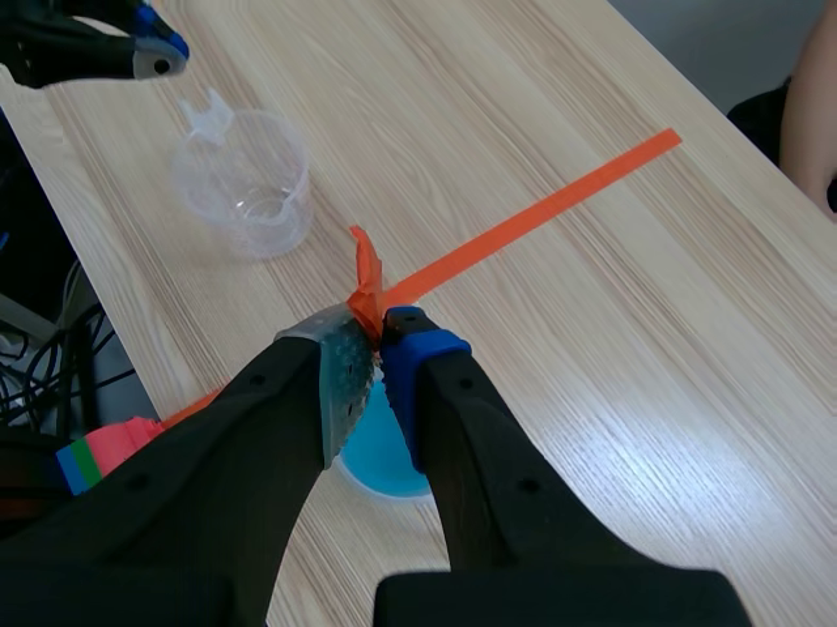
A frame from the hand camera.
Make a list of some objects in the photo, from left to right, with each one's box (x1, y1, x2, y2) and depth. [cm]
1. clear plastic cup: [173, 90, 313, 259], 44.3 cm
2. blue plastic lid: [340, 381, 430, 499], 36.3 cm

